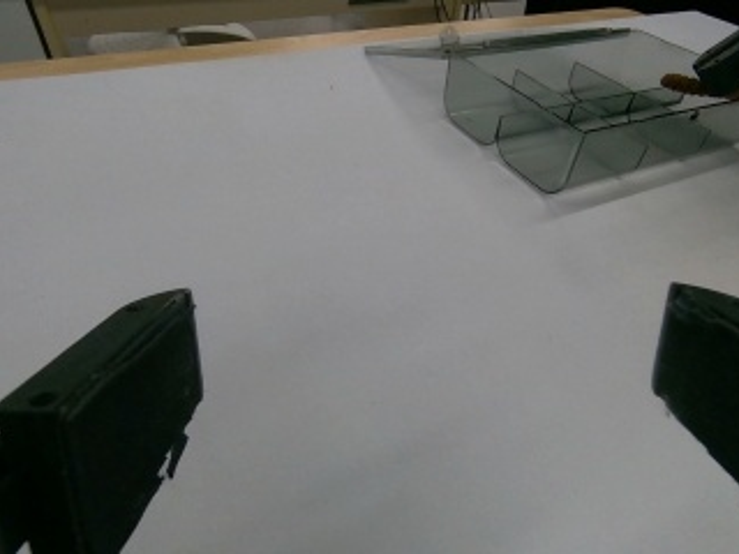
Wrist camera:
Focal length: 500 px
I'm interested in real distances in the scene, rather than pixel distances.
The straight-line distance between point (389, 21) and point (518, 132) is one hundred forty-two centimetres.
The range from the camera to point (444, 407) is eighteen centimetres.
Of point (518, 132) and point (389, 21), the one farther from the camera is point (389, 21).
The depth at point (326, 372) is nineteen centimetres.
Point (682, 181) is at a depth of thirty-one centimetres.
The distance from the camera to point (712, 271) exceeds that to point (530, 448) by eight centimetres.
